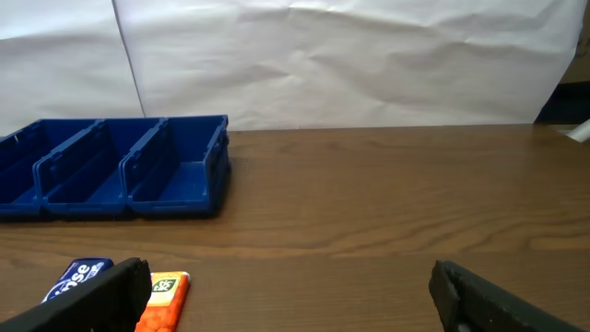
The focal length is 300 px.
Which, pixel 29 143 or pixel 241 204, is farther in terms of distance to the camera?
pixel 29 143

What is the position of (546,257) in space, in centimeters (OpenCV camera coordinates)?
(26.8, 9.4, 31.8)

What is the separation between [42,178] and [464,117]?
69.7cm

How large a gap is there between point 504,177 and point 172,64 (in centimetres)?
57.8

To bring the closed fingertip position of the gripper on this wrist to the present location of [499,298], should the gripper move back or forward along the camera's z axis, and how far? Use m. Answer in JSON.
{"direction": "back", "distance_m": 0.029}

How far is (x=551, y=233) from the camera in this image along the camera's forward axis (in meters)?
0.349

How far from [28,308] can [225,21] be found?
1.506 feet

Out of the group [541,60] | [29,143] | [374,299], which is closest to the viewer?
[374,299]

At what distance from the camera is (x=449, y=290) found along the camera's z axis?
0.088 meters

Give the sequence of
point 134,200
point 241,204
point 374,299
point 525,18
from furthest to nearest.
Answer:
point 525,18 > point 241,204 > point 134,200 > point 374,299

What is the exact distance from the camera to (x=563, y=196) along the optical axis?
16.17 inches

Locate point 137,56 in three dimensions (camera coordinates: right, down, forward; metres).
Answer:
(-0.276, -0.199, 0.532)

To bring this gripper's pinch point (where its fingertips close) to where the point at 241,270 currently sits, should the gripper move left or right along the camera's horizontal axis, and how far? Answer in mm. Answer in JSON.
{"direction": "left", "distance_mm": 53}

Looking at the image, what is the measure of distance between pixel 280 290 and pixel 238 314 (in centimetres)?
4.4

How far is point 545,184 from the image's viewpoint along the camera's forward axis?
43.5 centimetres

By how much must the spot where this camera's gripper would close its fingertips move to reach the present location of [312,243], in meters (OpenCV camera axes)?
(0.021, 0.054, 0.241)

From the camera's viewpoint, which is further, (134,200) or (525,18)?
(525,18)

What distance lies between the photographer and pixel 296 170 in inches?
18.83

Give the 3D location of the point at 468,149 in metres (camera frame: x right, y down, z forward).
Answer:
(0.311, -0.034, 0.533)

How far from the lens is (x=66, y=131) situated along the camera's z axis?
18.35 inches

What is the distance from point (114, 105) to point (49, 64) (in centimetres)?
12.2

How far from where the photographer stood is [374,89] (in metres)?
0.570

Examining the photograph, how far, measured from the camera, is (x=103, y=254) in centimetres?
32.9

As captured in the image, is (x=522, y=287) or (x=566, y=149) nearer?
(x=522, y=287)

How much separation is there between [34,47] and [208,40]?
1.001ft

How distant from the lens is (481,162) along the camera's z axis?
491 mm

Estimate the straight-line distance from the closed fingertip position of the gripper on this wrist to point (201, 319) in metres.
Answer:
0.209
